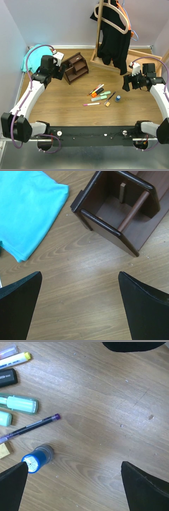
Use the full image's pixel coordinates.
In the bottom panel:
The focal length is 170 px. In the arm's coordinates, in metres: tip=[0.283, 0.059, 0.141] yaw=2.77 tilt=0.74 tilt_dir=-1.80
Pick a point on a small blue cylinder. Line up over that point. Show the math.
Small blue cylinder: at (36, 458)
Going straight down, the gripper lands at: (86, 444)
Error right in the image ≈ -0.063 m
Error up in the image ≈ -0.011 m
Image right, in the arm's axes = (cos(yaw), sin(yaw)) = (cos(2.77), sin(2.77)) = (-0.932, 0.363)
Image up, in the arm's axes = (-sin(yaw), cos(yaw)) = (-0.363, -0.932)
Move = error right × image right + error up × image up = -0.063 × (-0.932, 0.363) + (-0.011) × (-0.363, -0.932) = (0.063, -0.013) m
Target = tip + move = (0.283, 0.059) + (0.063, -0.013) = (0.346, 0.046) m
Distance to move = √(0.063² + (-0.013)²) = 0.064 m
Lined up to begin with (within 0.02 m)? 0.064 ≥ 0.02, so no
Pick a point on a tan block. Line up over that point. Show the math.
Tan block: at (1, 450)
Going straight down, the gripper lands at: (86, 444)
Error right in the image ≈ -0.146 m
Error up in the image ≈ -0.010 m
Image right, in the arm's axes = (cos(yaw), sin(yaw)) = (cos(2.77), sin(2.77)) = (-0.932, 0.363)
Image up, in the arm's axes = (-sin(yaw), cos(yaw)) = (-0.363, -0.932)
Move = error right × image right + error up × image up = -0.146 × (-0.932, 0.363) + (-0.010) × (-0.363, -0.932) = (0.140, -0.044) m
Target = tip + move = (0.283, 0.059) + (0.140, -0.044) = (0.423, 0.015) m
Distance to move = √(0.140² + (-0.044)²) = 0.147 m
Lined up to begin with (within 0.02 m)? 0.147 ≥ 0.02, so no
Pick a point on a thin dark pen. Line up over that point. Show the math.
Thin dark pen: at (25, 429)
Going straight down, the gripper lands at: (86, 444)
Error right in the image ≈ -0.103 m
Error up in the image ≈ 0.025 m
Image right, in the arm's axes = (cos(yaw), sin(yaw)) = (cos(2.77), sin(2.77)) = (-0.932, 0.363)
Image up, in the arm's axes = (-sin(yaw), cos(yaw)) = (-0.363, -0.932)
Move = error right × image right + error up × image up = -0.103 × (-0.932, 0.363) + 0.025 × (-0.363, -0.932) = (0.087, -0.061) m
Target = tip + move = (0.283, 0.059) + (0.087, -0.061) = (0.370, -0.002) m
Distance to move = √(0.087² + (-0.061)²) = 0.106 m
Lined up to begin with (within 0.02 m)? 0.106 ≥ 0.02, so no
